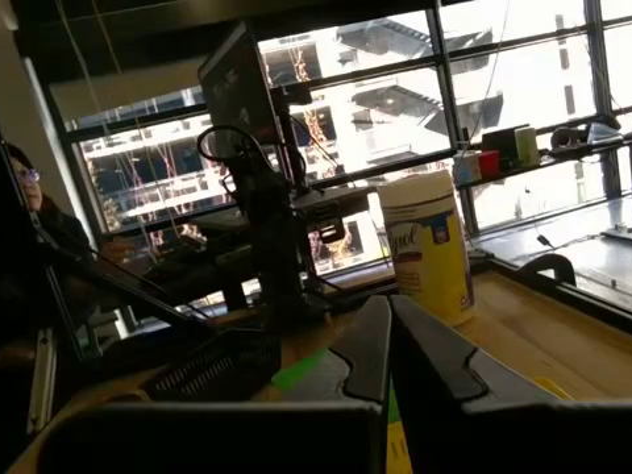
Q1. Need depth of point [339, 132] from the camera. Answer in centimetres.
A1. Somewhere near 356.9 cm.

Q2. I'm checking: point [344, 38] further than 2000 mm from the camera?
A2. yep

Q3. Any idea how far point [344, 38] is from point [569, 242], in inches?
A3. Best guess: 94.2 in.

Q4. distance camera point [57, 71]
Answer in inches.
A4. Roughly 123.8 in from the viewpoint.

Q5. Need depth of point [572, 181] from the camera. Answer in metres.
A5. Approximately 3.432 m.

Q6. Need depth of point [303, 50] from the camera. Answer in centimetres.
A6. It's 345.8 cm away.

